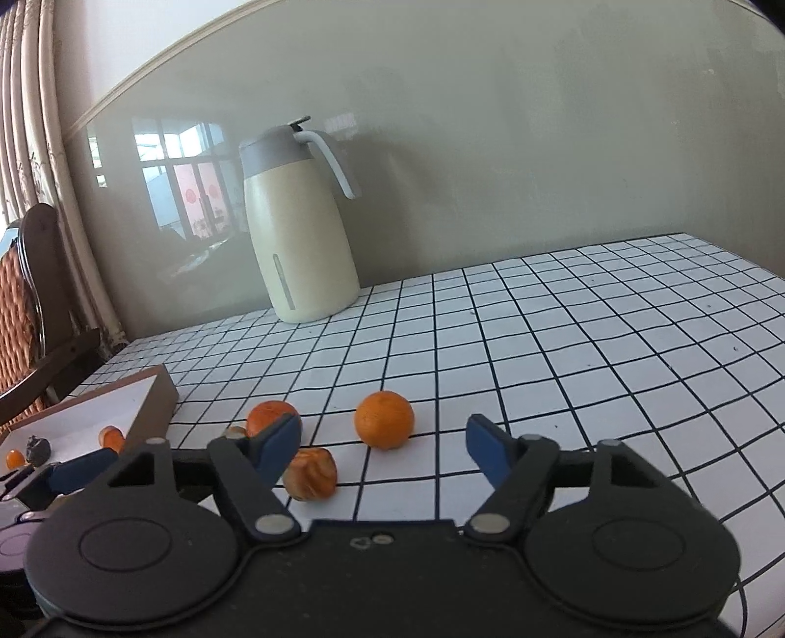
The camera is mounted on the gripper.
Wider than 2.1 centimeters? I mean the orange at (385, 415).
yep
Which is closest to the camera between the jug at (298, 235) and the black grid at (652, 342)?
black grid
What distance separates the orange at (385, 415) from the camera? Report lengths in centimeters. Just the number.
22.8
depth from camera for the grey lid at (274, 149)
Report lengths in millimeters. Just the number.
419
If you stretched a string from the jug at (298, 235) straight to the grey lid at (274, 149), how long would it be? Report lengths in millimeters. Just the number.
122
